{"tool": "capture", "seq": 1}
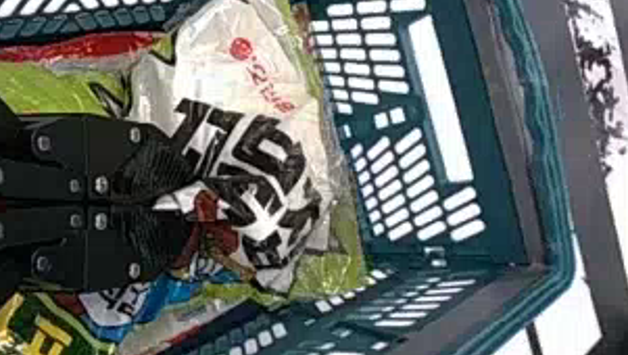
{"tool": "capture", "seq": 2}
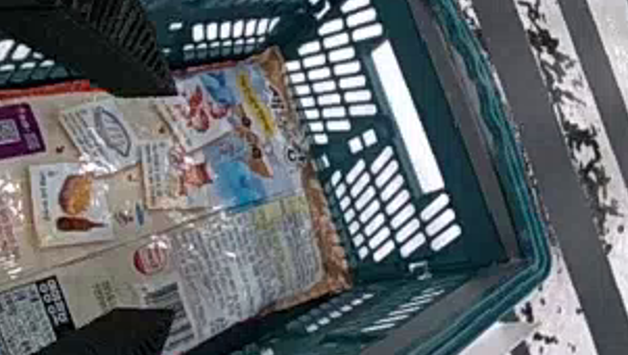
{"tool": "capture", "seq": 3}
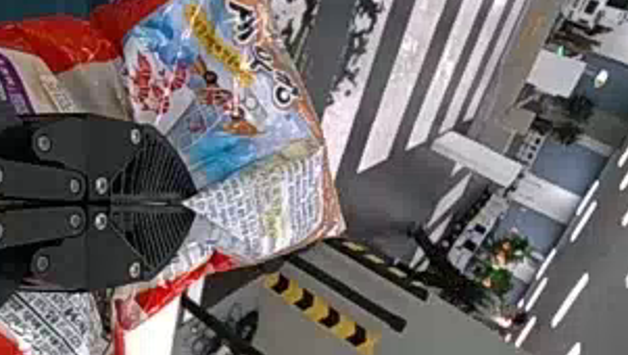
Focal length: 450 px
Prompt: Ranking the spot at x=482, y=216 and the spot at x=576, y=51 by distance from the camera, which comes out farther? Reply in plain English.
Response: Of the spot at x=482, y=216 and the spot at x=576, y=51, the more remote from the camera is the spot at x=482, y=216.

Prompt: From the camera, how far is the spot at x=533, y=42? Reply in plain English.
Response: The range from the camera to the spot at x=533, y=42 is 657 cm.

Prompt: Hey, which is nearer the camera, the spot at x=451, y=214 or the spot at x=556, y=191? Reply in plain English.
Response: Of the spot at x=451, y=214 and the spot at x=556, y=191, the lower depth value goes to the spot at x=451, y=214.

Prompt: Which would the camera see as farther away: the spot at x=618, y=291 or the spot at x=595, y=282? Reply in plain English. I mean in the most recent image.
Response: Of the spot at x=618, y=291 and the spot at x=595, y=282, the one farther from the camera is the spot at x=595, y=282.

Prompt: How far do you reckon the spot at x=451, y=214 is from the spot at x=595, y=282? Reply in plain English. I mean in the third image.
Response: The estimated distance from the spot at x=595, y=282 to the spot at x=451, y=214 is 276 cm.

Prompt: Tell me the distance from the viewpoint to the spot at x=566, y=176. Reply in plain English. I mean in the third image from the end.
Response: Along the camera's viewing axis, the spot at x=566, y=176 is 181 cm out.

